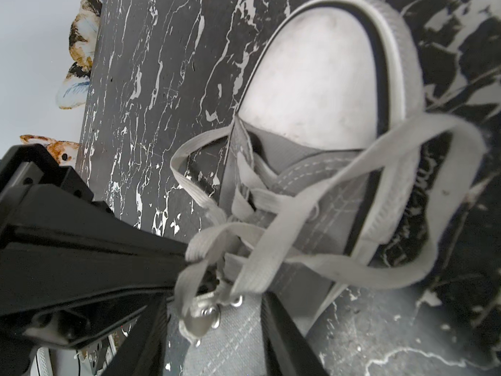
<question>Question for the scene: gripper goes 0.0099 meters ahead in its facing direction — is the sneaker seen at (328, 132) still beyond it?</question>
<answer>yes</answer>
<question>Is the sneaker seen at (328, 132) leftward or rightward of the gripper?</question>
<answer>right</answer>
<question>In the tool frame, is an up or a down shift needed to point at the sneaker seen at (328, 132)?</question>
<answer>up</answer>
